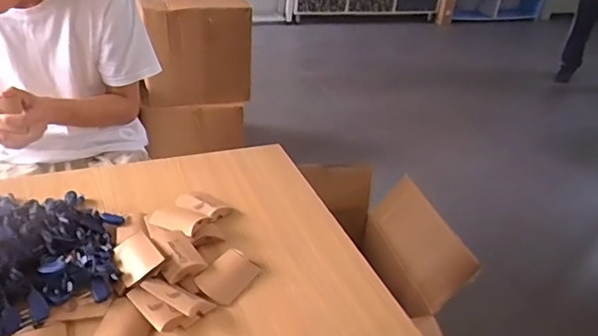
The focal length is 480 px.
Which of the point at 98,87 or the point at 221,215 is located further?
the point at 98,87

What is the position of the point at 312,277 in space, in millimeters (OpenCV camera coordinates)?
(20, 157, 692)

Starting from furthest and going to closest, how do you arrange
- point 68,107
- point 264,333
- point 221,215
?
point 68,107 → point 221,215 → point 264,333

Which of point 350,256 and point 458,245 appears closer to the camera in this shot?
point 350,256

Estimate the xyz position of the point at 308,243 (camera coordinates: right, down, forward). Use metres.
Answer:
(0.015, 0.118, 0.753)

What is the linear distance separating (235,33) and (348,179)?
2.684ft

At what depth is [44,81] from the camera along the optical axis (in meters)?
1.101

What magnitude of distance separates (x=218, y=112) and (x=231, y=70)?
0.174m

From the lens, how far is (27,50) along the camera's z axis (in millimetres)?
1071

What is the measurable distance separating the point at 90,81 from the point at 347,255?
2.574 feet

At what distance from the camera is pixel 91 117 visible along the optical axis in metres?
1.119

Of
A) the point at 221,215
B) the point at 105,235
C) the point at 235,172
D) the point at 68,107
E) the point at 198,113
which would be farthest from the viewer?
the point at 198,113

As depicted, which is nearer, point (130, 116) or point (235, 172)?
point (235, 172)

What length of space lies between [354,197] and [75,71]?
0.793 metres

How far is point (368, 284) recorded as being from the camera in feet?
2.259

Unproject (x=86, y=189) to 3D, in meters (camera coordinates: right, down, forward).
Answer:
(-0.363, 0.036, 0.822)

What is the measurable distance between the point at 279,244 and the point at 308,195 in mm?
132

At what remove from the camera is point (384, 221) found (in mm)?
1366

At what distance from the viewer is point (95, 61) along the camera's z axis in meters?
1.117

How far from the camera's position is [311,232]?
773mm

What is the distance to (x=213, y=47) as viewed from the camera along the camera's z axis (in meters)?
1.856

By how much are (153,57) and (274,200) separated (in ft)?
1.865

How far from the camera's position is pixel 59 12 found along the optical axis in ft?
3.477
